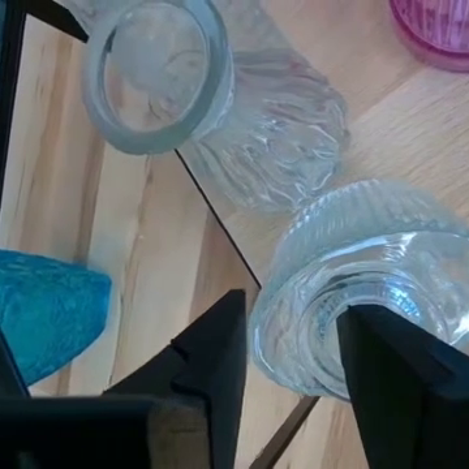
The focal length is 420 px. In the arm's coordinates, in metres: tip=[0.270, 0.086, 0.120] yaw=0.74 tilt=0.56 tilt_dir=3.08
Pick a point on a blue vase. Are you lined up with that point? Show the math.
Blue vase: pixel (47, 293)
Going straight down, the gripper lands at: (291, 305)
Offset right in the image ~ -0.168 m
Offset up in the image ~ -0.010 m, after correcting for the viewing angle (in raw pixels, the point is above the landing spot)
Image right, in the arm's axes = (cos(yaw), sin(yaw)) = (cos(0.74), sin(0.74)) = (0.738, 0.674)
Image up, in the arm's axes = (-sin(yaw), cos(yaw)) = (-0.674, 0.738)
Move = offset right * image right + offset up * image up = -0.168 * (0.738, 0.674) + (-0.010) * (-0.674, 0.738) = (-0.117, -0.121) m
New position = tip + move = (0.270, 0.086) + (-0.117, -0.121) = (0.153, -0.035) m
Length of the move = sqrt((-0.117)**2 + (-0.121)**2) = 0.168 m
Lined up (within 0.02 m)? 0.168 >= 0.02, so no
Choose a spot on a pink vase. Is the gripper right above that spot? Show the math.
Pink vase: pixel (467, 34)
Going straight down, the gripper lands at: (291, 305)
Offset right in the image ~ 0.047 m
Offset up in the image ~ 0.096 m
Image right, in the arm's axes = (cos(yaw), sin(yaw)) = (cos(0.74), sin(0.74)) = (0.738, 0.674)
Image up, in the arm's axes = (-sin(yaw), cos(yaw)) = (-0.674, 0.738)
Move = offset right * image right + offset up * image up = 0.047 * (0.738, 0.674) + 0.096 * (-0.674, 0.738) = (-0.030, 0.103) m
New position = tip + move = (0.270, 0.086) + (-0.030, 0.103) = (0.240, 0.189) m
Length of the move = sqrt((-0.030)**2 + 0.103**2) = 0.107 m
Lined up (within 0.02 m)? 0.107 >= 0.02, so no
